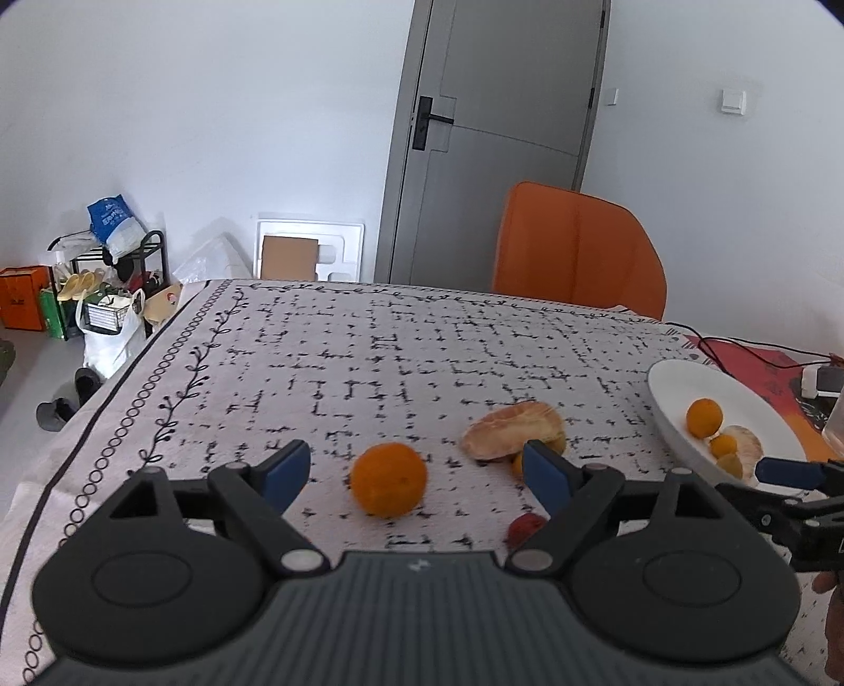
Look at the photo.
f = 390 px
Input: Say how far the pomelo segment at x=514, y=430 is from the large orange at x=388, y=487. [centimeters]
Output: approximately 9.9 cm
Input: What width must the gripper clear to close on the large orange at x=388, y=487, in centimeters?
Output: approximately 4.2 cm
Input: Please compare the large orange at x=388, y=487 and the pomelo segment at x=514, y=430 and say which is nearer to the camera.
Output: the large orange
